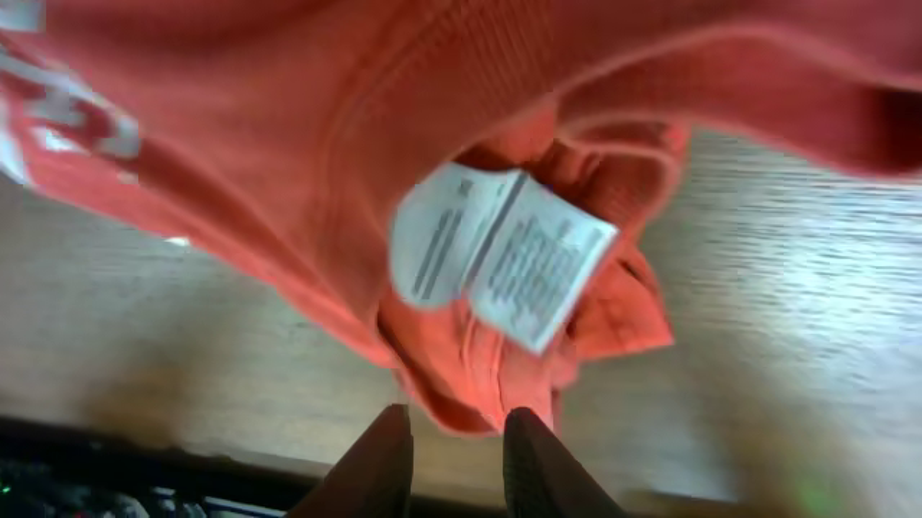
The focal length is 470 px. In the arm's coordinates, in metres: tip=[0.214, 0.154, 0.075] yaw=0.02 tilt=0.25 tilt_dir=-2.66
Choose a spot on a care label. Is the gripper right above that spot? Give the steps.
Care label: pixel (455, 245)
Spot straight below the gripper: (496, 292)
Gap right in the picture ≈ -0.014 m
Gap up in the picture ≈ 0.012 m
Picture right, in the arm's axes = (cos(yaw), sin(yaw)) = (cos(0.02), sin(0.02)) = (1.000, 0.020)
Picture up, in the arm's axes = (-sin(yaw), cos(yaw)) = (-0.020, 1.000)
Move = gap right × picture right + gap up × picture up = -0.014 × (1.000, 0.020) + 0.012 × (-0.020, 1.000) = (-0.014, 0.012) m
Goal = tip + move = (0.214, 0.154) + (-0.014, 0.012) = (0.200, 0.166) m
Length of the move = √((-0.014)² + 0.012²) = 0.018 m
Lined up (within 0.02 m)? 0.018 < 0.02, so yes
